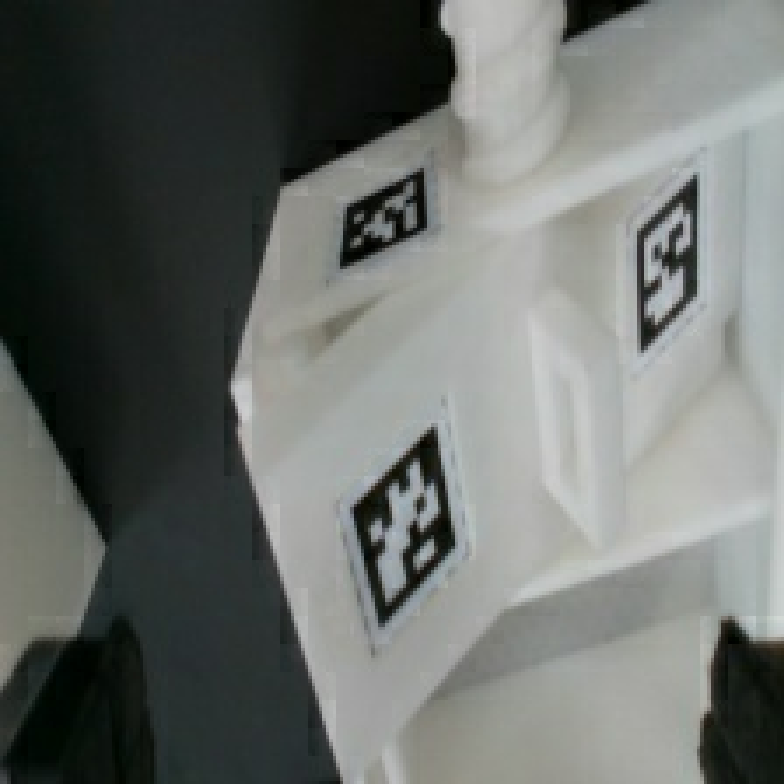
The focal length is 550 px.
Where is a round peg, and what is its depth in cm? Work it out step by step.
Pixel: (509, 78)
Edges: (452, 95), (564, 90)
Span in pixels = √((564 - 452)² + (95 - 90)²) = 112 px
Actual span ≈ 2.3 cm
Depth = focal length × actual span / span in pixels = 550 × 2.3 / 112 = 11.3 cm
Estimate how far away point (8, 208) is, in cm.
15.7
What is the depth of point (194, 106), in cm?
14.9
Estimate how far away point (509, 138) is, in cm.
11.1
